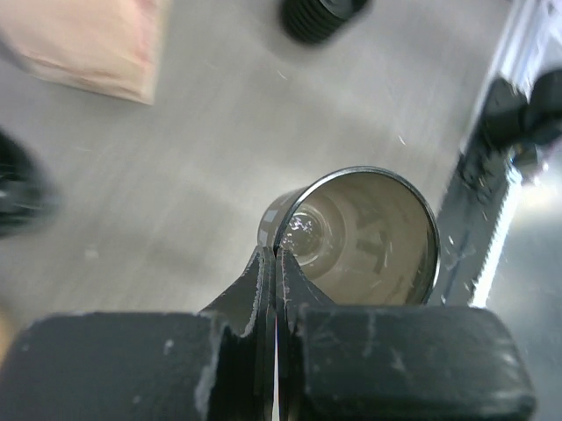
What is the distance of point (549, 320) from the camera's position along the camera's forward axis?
547 millimetres

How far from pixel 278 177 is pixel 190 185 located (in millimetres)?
107

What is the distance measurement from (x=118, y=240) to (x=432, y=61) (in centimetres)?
51.2

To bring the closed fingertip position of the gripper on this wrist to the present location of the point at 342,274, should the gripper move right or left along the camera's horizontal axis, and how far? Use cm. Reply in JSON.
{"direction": "right", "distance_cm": 4.2}

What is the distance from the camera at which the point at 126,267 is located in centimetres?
36.6

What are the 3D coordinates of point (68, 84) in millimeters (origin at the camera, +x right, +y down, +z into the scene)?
(-225, -135, 361)

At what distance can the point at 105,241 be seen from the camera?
0.362 metres

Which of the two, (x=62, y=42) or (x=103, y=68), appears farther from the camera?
(x=103, y=68)

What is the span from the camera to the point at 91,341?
1.26 inches

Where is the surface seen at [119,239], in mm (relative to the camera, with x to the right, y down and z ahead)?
(-173, 29, 367)

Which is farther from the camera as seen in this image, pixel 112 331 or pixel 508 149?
pixel 508 149

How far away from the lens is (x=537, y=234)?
0.560 metres

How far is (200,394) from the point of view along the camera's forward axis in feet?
0.098

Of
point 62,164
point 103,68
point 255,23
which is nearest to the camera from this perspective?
point 103,68

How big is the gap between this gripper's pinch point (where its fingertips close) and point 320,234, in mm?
89

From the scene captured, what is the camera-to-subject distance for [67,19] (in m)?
0.248

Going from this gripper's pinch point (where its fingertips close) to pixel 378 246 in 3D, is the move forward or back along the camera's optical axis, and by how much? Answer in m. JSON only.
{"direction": "forward", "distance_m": 0.058}

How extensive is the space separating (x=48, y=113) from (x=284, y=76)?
0.274 meters

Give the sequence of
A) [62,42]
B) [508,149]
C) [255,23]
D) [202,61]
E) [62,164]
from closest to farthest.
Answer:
[62,42] → [62,164] → [202,61] → [255,23] → [508,149]

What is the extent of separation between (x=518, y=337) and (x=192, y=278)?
1.634ft

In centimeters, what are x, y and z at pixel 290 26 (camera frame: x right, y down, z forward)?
(1.1, -23.7, 43.6)

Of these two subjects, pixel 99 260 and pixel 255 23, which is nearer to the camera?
pixel 99 260

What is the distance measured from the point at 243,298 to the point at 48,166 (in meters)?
0.358

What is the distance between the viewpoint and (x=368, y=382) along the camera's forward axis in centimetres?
3.0

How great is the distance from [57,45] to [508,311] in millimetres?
655

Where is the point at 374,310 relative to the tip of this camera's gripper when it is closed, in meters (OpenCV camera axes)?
(0.013, -0.008, -0.115)

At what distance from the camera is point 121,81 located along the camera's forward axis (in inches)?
13.25
